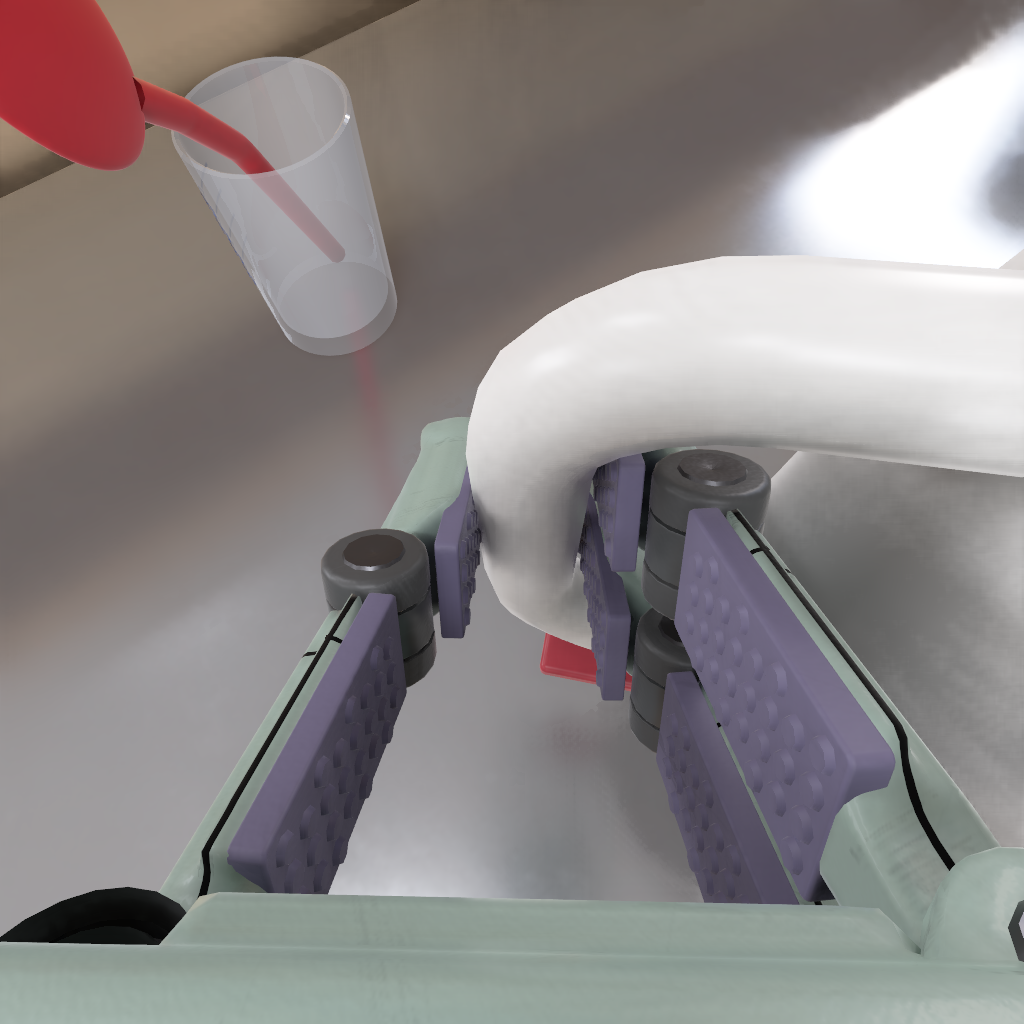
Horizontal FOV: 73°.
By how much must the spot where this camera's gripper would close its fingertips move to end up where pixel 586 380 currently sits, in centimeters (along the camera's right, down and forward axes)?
(0.4, -1.2, -5.6)

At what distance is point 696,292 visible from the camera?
0.225 ft

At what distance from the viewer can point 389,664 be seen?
9.0cm

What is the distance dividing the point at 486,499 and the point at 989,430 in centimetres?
6.2

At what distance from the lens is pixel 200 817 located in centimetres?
30.5

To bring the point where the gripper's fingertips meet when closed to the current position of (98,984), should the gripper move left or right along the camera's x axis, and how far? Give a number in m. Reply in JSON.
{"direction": "left", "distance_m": 0.025}

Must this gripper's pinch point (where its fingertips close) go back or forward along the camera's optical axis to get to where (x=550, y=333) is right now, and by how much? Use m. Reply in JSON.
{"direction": "back", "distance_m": 0.052}

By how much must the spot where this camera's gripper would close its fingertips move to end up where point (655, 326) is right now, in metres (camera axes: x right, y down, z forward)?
(0.010, -0.016, -0.061)

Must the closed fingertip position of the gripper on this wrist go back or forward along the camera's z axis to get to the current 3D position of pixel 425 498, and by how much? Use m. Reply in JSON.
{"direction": "back", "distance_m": 0.019}

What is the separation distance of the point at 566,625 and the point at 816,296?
10.7 centimetres

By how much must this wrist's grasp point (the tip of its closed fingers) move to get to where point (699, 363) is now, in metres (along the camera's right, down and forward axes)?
(0.014, -0.012, -0.063)

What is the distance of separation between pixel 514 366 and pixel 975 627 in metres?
0.060

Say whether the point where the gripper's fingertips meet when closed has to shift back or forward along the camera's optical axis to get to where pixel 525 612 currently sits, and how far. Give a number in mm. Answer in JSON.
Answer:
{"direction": "forward", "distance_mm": 21}

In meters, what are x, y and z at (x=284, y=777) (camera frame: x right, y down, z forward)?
(-0.021, 0.025, 0.065)

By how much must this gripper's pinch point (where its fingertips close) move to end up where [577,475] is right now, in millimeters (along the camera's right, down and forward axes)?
(4, -2, -40)

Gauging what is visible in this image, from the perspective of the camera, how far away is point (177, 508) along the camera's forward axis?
1.209 ft

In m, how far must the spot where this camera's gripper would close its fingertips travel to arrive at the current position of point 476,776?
0.214

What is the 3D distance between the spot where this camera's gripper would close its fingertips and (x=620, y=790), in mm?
216

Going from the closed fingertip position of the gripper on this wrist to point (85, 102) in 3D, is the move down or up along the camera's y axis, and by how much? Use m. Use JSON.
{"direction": "up", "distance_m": 0.098}

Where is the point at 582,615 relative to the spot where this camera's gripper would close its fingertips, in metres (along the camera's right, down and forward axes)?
(0.012, 0.026, 0.030)
